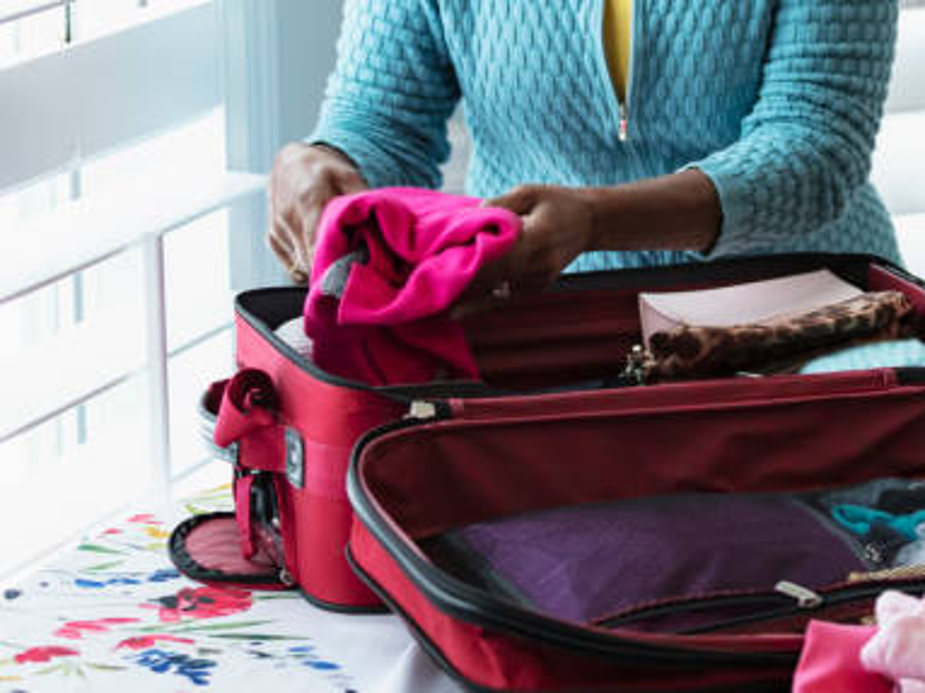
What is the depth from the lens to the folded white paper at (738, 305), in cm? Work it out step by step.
Opposite edges: (638, 316), (859, 288)
Physical size across the line of sight ≈ 16.8 cm
Size in the image = sqrt((859 - 638)^2 + (316 - 288)^2) = 223 px
Focal length ≈ 4070 px
Distance = focal length * physical size / size in the image = 4070 * 16.8 / 223 = 306.6 cm
